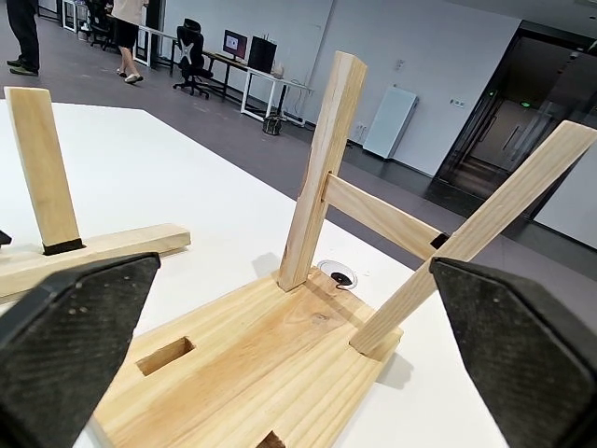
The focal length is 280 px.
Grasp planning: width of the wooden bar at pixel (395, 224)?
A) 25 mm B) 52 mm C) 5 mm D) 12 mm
A
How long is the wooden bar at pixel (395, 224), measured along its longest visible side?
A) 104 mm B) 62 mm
A
